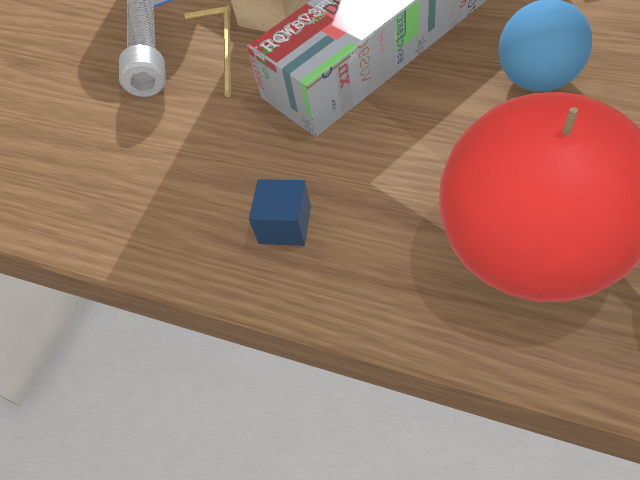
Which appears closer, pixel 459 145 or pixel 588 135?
pixel 588 135

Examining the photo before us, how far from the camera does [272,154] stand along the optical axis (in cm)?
30.6

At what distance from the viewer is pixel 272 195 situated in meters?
0.26

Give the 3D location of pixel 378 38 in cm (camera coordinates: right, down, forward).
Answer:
(2.9, -9.9, 29.5)

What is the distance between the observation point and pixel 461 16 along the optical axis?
1.107ft

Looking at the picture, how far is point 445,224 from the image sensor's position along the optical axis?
0.23 m

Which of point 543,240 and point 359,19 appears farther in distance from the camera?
point 359,19

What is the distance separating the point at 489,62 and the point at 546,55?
0.05 m

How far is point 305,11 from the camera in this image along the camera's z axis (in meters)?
0.30

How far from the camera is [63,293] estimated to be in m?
0.96

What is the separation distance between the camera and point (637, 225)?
0.20 metres

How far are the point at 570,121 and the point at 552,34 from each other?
10.0 cm

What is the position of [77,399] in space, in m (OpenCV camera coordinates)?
(-0.371, 0.244, 0.917)

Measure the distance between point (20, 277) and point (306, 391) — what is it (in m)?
0.61

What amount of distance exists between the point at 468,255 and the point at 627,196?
55 mm

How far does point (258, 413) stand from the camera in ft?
2.85

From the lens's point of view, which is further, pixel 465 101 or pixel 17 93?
pixel 17 93
